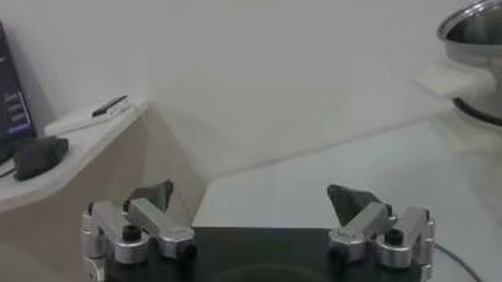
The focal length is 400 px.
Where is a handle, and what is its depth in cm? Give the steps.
Pixel: (454, 80)
Edge pixels: (419, 72), (494, 90)
Span in pixels = √((494 - 419)² + (90 - 72)²) = 77 px
Physical span ≈ 7.2 cm
Distance = focal length · physical span / span in pixels = 400 · 7.2 / 77 = 37.4 cm
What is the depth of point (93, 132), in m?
0.692
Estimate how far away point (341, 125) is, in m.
0.759
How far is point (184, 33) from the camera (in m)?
0.764
